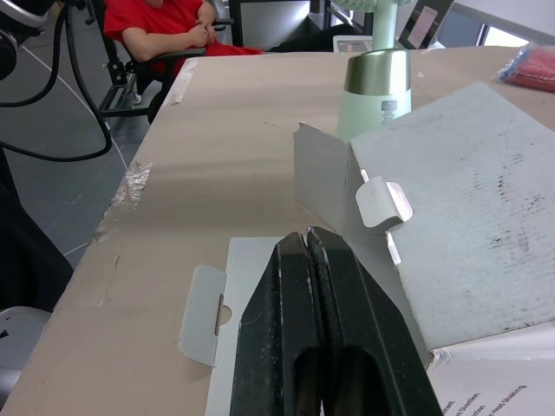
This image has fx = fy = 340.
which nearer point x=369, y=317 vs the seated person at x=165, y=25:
point x=369, y=317
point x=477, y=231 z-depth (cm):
13.9
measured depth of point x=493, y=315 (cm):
11.1
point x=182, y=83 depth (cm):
53.5
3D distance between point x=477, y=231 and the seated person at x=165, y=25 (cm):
121.9
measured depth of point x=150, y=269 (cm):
24.0
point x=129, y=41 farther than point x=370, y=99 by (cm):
73.2
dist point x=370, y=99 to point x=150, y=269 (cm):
21.5
